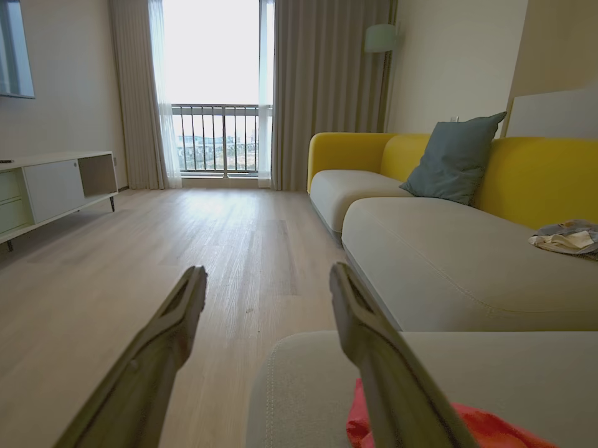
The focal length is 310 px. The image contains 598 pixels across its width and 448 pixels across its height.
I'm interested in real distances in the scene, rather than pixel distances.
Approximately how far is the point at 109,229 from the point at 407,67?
2.855 m

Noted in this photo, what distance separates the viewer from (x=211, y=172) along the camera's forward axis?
358.3cm

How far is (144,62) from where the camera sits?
9.845 ft

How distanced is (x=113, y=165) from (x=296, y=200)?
1589 mm

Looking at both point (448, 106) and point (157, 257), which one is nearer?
point (157, 257)

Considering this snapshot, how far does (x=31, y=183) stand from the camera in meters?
1.486

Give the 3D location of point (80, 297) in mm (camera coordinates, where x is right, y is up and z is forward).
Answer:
(-901, -307, 1190)

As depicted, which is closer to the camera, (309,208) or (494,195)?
(494,195)

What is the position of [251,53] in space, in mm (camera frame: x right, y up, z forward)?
(-507, 1823, 3265)

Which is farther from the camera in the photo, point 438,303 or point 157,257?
point 157,257

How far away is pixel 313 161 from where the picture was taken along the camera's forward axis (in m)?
2.731

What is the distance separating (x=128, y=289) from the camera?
1.269 metres

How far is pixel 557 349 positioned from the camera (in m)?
0.487

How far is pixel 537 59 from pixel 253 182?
8.497 ft

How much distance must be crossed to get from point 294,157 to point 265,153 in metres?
0.339

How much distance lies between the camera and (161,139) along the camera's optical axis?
321.4cm

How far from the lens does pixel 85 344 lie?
0.932 metres
